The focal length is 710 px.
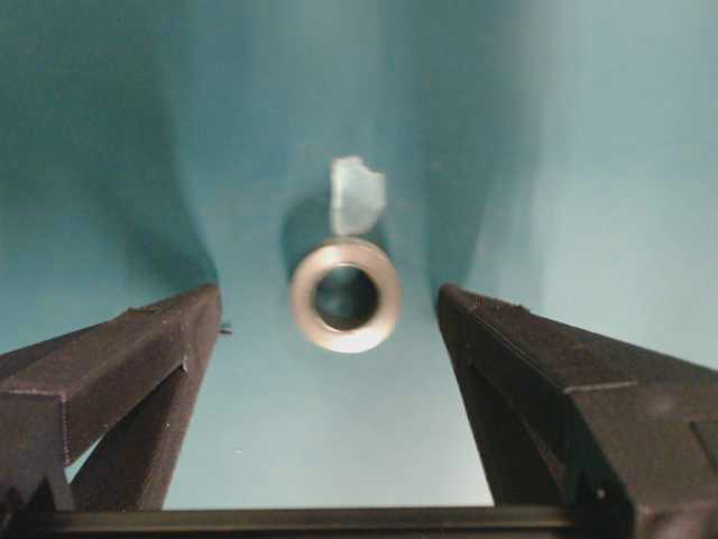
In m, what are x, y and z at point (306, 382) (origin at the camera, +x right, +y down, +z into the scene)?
(-0.009, 0.028, 0.172)

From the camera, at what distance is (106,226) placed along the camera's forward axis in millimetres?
162

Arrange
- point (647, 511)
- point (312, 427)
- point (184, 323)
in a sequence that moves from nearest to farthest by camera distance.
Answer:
point (647, 511), point (184, 323), point (312, 427)

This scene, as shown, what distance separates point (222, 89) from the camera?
0.512 ft

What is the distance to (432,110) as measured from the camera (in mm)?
159

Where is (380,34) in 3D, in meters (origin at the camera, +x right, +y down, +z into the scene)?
(0.008, -0.050, 0.154)

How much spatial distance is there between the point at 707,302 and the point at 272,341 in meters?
0.105

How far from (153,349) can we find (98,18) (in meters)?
0.074

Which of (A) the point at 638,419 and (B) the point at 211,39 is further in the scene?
(B) the point at 211,39

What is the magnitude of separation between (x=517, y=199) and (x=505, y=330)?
0.049 m

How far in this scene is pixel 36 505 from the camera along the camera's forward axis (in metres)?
0.087

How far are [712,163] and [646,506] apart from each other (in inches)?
4.33

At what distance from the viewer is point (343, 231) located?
0.539ft

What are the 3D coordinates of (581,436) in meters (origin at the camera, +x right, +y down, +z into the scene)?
(0.032, 0.023, 0.095)

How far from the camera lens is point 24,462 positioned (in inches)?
3.38

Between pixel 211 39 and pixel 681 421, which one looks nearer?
pixel 681 421

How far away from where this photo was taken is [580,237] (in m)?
0.166

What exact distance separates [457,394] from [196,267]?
69 mm

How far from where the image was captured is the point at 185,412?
0.146 metres

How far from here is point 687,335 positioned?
172 millimetres

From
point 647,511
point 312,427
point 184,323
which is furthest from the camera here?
point 312,427
